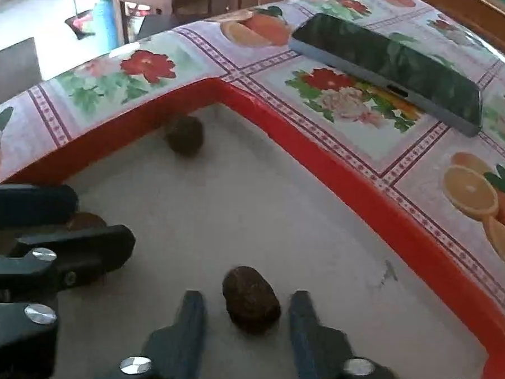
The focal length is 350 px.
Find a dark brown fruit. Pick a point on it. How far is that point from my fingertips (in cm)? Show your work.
Where the fingertips would meet: at (247, 307), depth ≈ 12.9 cm
Dark brown fruit: at (251, 303), depth ≈ 11.8 cm
Forward = object depth - fingertip depth = 11.8 - 12.9 = -1.1 cm
Right of the fingertips ≈ 0.1 cm
Down from the fingertips ≈ -0.5 cm
Total distance = √(forward² + right² + down²) = √((-1.1)² + 0.1² + (-0.5)²) = 1.2 cm
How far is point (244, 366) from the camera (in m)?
0.12
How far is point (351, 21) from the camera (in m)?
0.29
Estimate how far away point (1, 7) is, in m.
2.27
